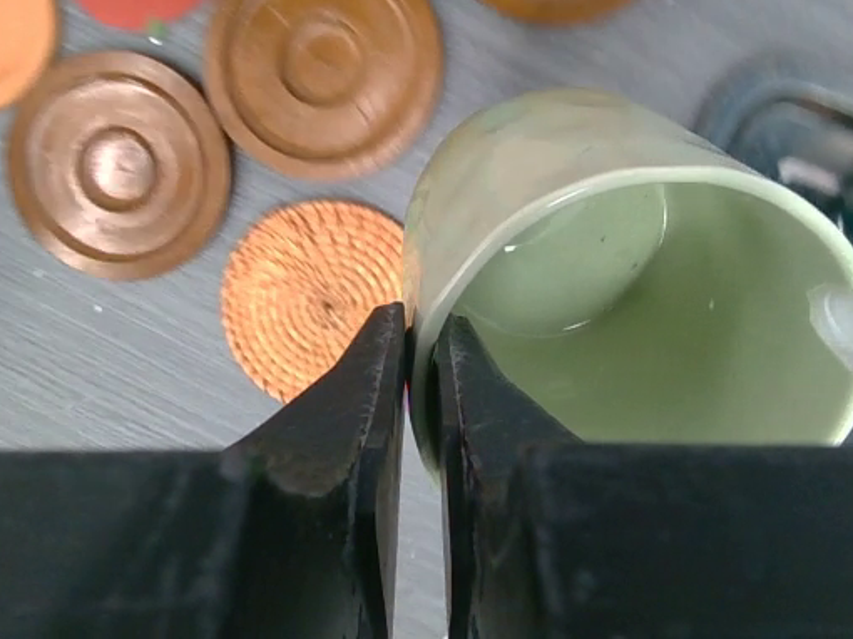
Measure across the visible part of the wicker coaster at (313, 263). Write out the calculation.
Real span ≈ 10.3 cm
Opposite edges: (234, 354), (377, 211)
Apparent span = √((377 − 234)² + (354 − 211)²) = 202 px
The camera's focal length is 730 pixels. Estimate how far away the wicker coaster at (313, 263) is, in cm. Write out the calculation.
Distance from the camera = focal length × real span / apparent span = 730 × 10.3 / 202 = 37.2 cm
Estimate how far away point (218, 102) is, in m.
0.334
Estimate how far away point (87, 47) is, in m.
0.343
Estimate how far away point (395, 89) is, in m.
0.331
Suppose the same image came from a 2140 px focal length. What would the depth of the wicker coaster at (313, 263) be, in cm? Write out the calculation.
Distance from the camera = focal length × real span / apparent span = 2140 × 10.3 / 202 = 109.1 cm
